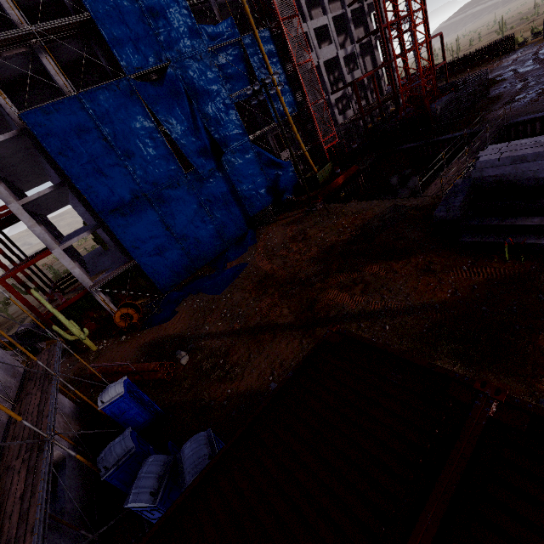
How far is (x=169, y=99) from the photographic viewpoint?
22875mm

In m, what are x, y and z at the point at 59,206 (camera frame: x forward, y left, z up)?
(37.94, 29.58, 9.19)

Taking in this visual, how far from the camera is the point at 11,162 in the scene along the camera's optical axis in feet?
81.0

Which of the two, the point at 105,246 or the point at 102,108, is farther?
the point at 105,246

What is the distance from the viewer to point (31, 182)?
36.5 meters

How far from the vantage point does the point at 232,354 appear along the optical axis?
14070 mm

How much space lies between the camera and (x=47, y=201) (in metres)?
26.2

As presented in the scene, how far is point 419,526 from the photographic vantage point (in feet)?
8.26

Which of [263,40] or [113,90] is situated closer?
[113,90]

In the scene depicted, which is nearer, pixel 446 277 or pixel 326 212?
pixel 446 277

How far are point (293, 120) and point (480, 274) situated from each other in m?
29.0

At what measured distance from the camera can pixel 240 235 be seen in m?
29.0

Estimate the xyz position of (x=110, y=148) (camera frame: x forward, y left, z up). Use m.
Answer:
(21.19, 12.55, 9.63)

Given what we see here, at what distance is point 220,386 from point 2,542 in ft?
25.4

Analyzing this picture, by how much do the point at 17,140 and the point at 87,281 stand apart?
11635 millimetres

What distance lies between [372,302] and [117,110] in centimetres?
2329

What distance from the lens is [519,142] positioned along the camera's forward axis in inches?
491

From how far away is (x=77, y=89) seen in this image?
24062 millimetres

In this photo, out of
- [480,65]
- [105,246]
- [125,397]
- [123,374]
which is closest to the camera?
[125,397]

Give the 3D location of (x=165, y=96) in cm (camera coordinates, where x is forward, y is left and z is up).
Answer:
(2266, 889, 1462)

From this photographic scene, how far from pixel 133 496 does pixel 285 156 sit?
30861mm

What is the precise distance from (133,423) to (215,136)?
24.0 m

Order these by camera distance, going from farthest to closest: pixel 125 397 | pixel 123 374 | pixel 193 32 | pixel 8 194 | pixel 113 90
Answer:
pixel 193 32, pixel 113 90, pixel 8 194, pixel 123 374, pixel 125 397
